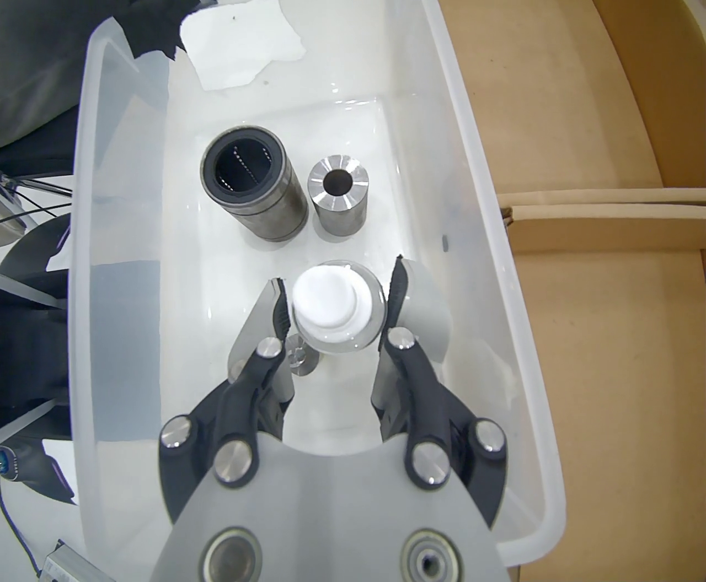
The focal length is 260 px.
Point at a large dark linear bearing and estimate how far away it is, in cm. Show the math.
Location: (249, 174)
Opposite edges: (227, 131), (277, 241)
Size in pixels = √((277 - 227)² + (241 - 131)²) = 121 px
Real size ≈ 7.8 cm
Depth = focal length · real size / size in pixels = 260 · 7.8 / 121 = 16.8 cm
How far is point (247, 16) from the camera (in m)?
0.150
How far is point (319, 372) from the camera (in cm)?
19.8
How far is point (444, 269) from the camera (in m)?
0.165
